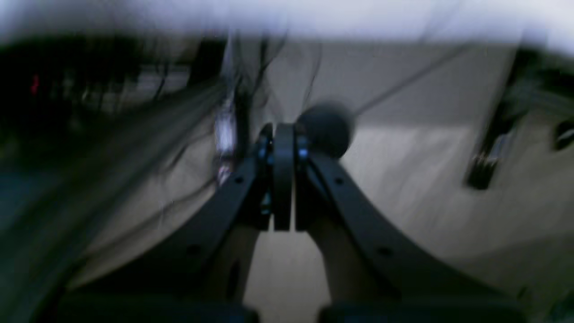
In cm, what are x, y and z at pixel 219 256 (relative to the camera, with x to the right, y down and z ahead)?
(-1.6, 2.2, 5.7)

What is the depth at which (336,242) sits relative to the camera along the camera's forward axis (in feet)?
0.23

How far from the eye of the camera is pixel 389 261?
0.05 m

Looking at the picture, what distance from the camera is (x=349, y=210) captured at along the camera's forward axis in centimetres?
6.9

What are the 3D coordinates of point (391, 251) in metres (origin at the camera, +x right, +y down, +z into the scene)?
(0.024, 0.020, 0.056)

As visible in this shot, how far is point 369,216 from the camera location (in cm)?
6.7

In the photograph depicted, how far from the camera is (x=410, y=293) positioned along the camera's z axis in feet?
0.15

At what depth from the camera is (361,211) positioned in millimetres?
69

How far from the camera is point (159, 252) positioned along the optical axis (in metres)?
0.05

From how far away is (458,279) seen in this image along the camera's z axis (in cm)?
5.0

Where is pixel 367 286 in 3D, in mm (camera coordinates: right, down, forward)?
(18, 28, 55)

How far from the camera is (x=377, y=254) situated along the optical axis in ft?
0.18
